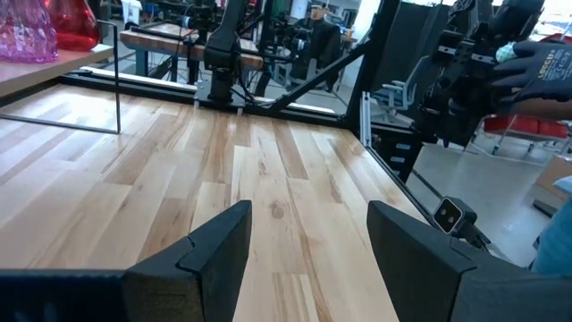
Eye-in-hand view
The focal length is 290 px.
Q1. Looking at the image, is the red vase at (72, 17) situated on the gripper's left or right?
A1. Left.

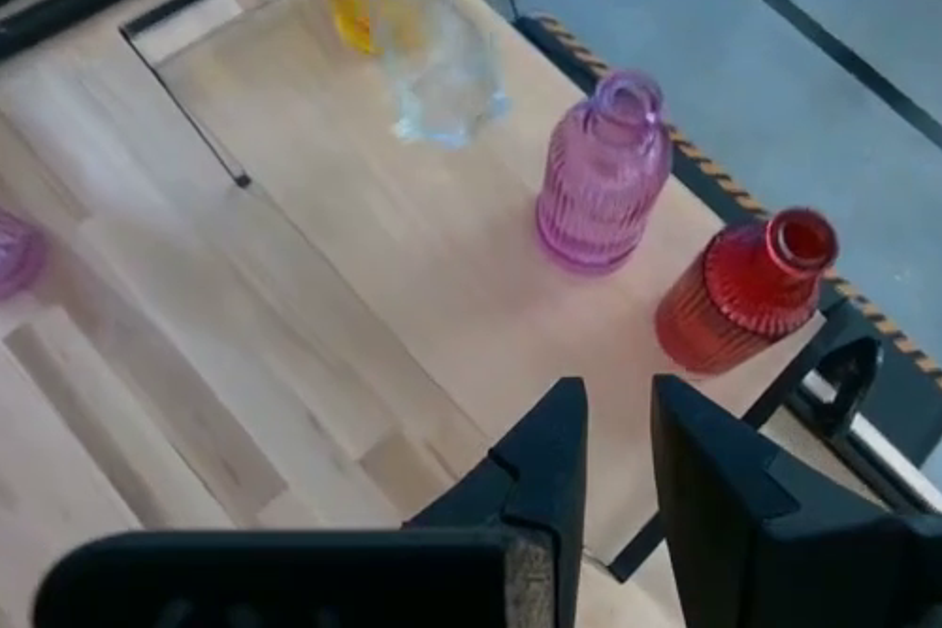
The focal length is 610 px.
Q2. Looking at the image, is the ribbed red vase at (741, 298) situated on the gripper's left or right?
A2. Right.

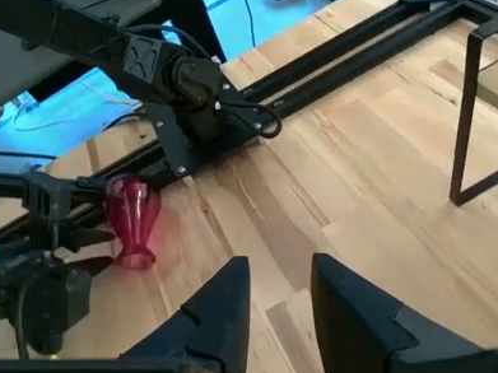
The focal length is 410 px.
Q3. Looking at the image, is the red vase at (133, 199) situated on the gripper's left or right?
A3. Left.

